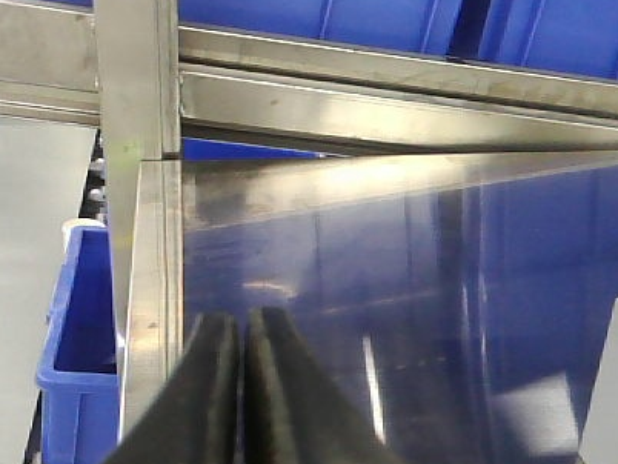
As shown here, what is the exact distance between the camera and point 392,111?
2.168 ft

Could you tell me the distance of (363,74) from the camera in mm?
675

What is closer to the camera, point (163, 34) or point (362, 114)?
point (163, 34)

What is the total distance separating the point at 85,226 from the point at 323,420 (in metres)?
1.067

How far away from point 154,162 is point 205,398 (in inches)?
21.24

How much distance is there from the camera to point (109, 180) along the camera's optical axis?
2.042 feet

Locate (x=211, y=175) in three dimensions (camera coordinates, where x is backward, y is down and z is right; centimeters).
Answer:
(-59.8, -4.4, -7.7)

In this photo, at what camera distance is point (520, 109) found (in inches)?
27.53

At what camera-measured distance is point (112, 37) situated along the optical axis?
56.7 centimetres

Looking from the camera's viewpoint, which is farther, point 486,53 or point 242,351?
point 486,53

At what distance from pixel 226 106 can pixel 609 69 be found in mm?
392

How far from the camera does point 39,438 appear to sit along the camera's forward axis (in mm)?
963

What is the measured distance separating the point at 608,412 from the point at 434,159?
35.5 cm

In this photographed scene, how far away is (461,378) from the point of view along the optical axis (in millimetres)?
386

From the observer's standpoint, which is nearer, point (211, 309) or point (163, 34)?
point (211, 309)

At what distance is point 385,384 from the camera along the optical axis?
1.236ft

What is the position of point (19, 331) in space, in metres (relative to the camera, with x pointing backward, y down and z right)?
(-1.747, 0.232, -0.673)
